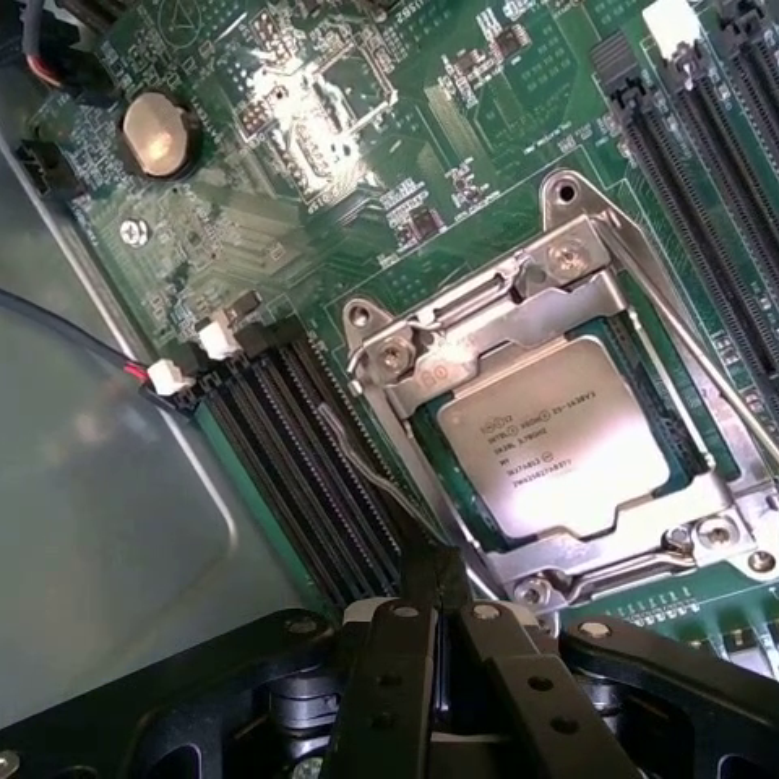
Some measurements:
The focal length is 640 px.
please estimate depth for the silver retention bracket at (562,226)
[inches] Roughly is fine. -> Close to 5 in.
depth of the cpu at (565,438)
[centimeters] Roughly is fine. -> 15 cm.
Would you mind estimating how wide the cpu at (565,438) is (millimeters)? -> About 43 mm.
